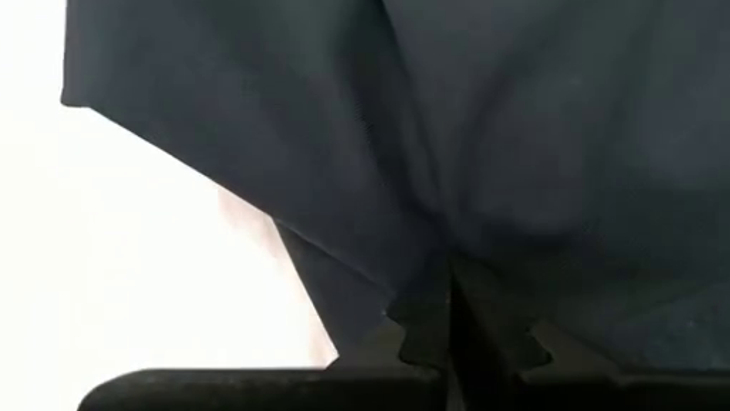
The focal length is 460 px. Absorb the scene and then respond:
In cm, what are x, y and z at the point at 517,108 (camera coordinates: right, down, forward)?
(3.7, -2.4, 11.0)

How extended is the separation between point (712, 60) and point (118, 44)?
15.3 cm

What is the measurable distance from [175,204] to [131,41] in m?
0.051

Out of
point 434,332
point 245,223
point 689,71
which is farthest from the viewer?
point 245,223

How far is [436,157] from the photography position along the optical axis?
117 mm

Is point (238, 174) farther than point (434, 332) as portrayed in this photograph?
Yes

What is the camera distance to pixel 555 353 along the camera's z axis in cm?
6.0

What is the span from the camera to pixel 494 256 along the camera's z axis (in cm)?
11.5

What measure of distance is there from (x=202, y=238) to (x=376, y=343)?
10.2 centimetres

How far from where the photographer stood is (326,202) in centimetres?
12.5

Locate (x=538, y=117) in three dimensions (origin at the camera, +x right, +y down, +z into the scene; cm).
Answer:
(4.2, -2.1, 10.8)

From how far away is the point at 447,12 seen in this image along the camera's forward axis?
0.367 ft

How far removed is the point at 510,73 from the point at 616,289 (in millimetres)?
59

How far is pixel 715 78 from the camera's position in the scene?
0.099 m

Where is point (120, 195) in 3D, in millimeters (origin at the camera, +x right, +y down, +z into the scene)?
(-81, -3, 160)

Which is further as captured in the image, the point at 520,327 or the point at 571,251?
the point at 571,251

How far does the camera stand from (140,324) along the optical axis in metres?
0.151

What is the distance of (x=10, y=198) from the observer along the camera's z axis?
0.171m

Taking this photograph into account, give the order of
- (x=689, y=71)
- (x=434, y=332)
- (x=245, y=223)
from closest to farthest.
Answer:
(x=434, y=332) → (x=689, y=71) → (x=245, y=223)

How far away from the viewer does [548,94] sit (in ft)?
0.352

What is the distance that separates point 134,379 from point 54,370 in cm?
15.0

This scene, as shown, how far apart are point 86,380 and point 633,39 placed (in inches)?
7.29

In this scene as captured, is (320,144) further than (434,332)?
Yes
